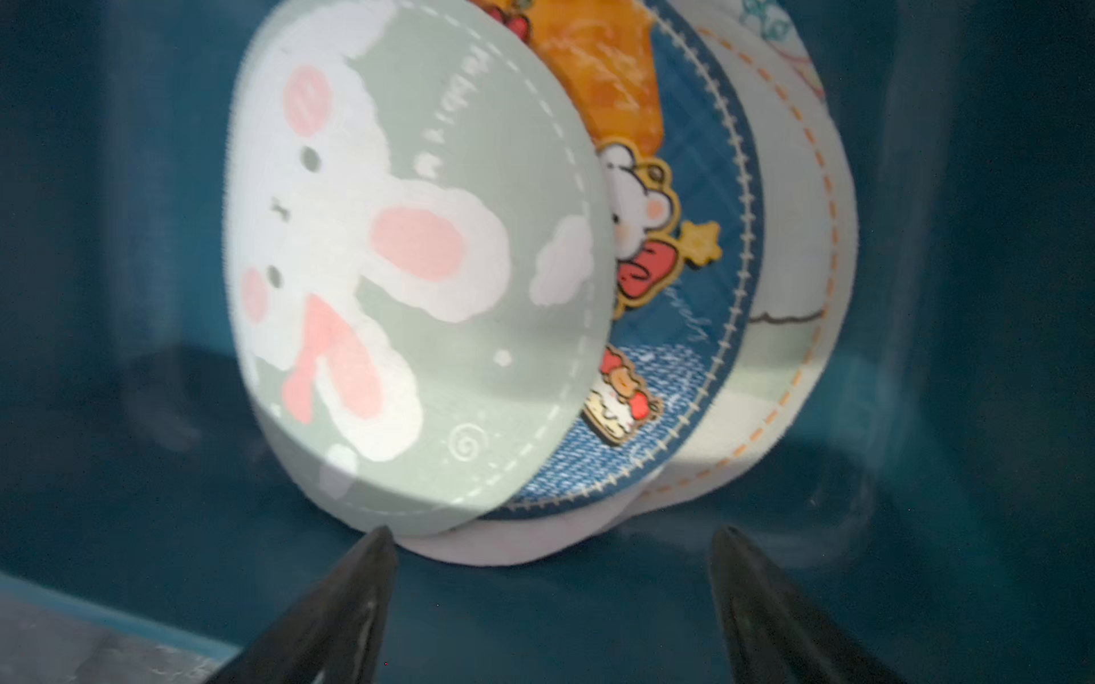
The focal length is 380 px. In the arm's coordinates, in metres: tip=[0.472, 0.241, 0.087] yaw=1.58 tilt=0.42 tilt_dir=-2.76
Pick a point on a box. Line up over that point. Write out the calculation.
Box: pixel (119, 297)
Spot straight below the gripper: (568, 477)
Offset right in the picture ≈ -0.204 m
Offset up in the picture ≈ 0.059 m
Picture right, in the arm's axes = (cos(yaw), sin(yaw)) = (cos(1.58), sin(1.58)) = (-0.009, 1.000)
Picture up, in the arm's axes = (-sin(yaw), cos(yaw)) = (-1.000, -0.009)
Move = offset right * picture right + offset up * picture up = -0.204 * (-0.009, 1.000) + 0.059 * (-1.000, -0.009) = (-0.057, -0.205) m
Goal = tip + move = (0.472, 0.241) + (-0.057, -0.205) = (0.415, 0.036) m
Distance to move = sqrt((-0.057)^2 + (-0.205)^2) = 0.213 m
Lined up before the move (within 0.02 m)? 0.213 >= 0.02, so no
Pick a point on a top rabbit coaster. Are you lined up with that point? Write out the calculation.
Top rabbit coaster: pixel (416, 266)
Spot straight below the gripper: (568, 477)
Offset right in the picture ≈ -0.051 m
Offset up in the picture ≈ 0.069 m
Picture right, in the arm's axes = (cos(yaw), sin(yaw)) = (cos(1.58), sin(1.58)) = (-0.009, 1.000)
Picture up, in the arm's axes = (-sin(yaw), cos(yaw)) = (-1.000, -0.009)
Move = offset right * picture right + offset up * picture up = -0.051 * (-0.009, 1.000) + 0.069 * (-1.000, -0.009) = (-0.069, -0.052) m
Goal = tip + move = (0.472, 0.241) + (-0.069, -0.052) = (0.403, 0.189) m
Distance to move = sqrt((-0.069)^2 + (-0.052)^2) = 0.086 m
Lined up (within 0.02 m)? 0.086 >= 0.02, so no
